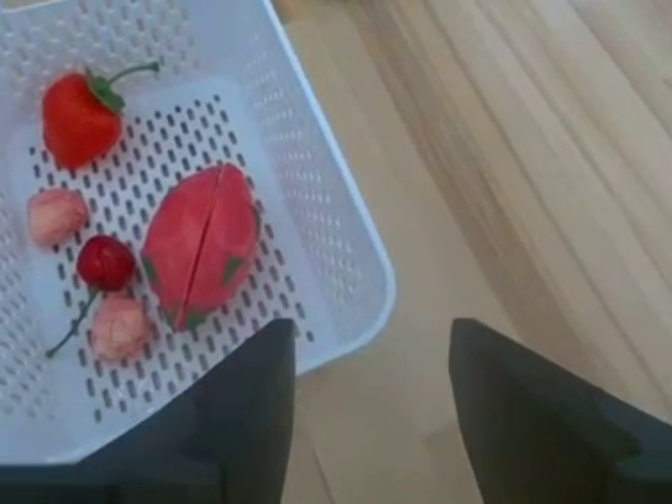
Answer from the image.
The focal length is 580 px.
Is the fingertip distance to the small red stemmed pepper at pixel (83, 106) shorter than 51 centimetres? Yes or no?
yes
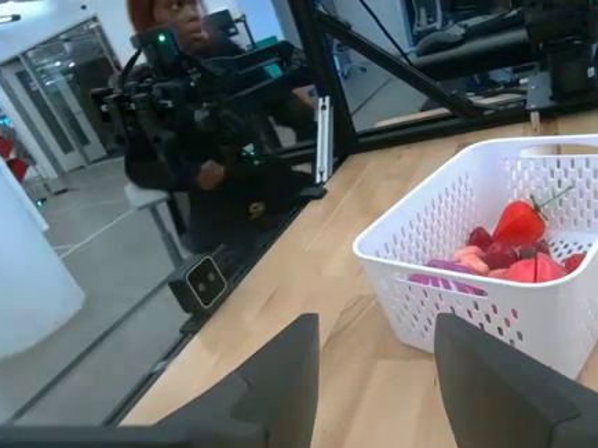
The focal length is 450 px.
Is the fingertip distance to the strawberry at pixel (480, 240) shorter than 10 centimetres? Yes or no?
no
